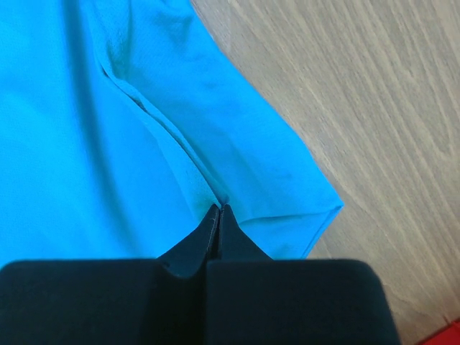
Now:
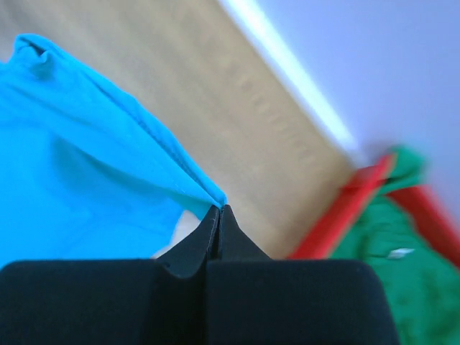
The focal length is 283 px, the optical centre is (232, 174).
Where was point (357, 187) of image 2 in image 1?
out of view
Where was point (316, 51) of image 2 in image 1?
out of view
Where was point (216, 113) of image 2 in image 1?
[405, 24]
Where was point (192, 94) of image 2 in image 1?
out of view
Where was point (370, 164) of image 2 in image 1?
out of view
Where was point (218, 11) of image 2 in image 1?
out of view
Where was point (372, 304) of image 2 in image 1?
on the gripper
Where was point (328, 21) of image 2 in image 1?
out of view
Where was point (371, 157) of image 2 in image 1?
out of view
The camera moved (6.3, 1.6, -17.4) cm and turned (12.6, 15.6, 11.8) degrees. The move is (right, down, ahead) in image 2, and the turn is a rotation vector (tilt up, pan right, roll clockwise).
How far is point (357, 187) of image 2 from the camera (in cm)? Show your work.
Match in image 1: out of view, so can't triangulate
Depth ≈ 42.5 cm
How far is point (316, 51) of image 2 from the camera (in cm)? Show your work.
Match in image 1: out of view, so can't triangulate
Depth ≈ 40.3 cm
